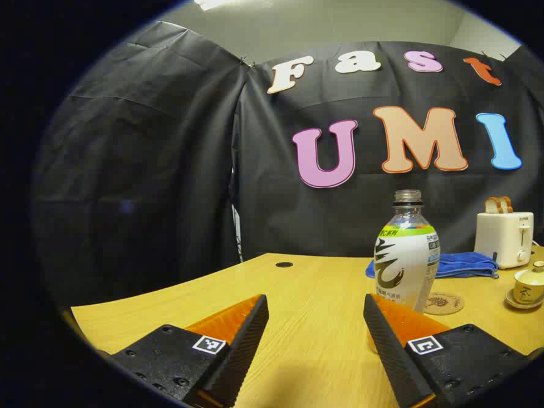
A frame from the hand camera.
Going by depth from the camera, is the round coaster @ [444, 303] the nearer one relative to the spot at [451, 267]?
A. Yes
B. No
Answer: A
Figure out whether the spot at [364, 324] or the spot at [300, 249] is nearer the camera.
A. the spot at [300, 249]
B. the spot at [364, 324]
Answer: B
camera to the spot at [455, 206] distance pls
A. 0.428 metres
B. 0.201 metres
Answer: A
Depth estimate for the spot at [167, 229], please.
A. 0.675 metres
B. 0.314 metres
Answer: A
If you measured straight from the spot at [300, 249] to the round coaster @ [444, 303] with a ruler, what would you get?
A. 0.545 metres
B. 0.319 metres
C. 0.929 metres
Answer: A
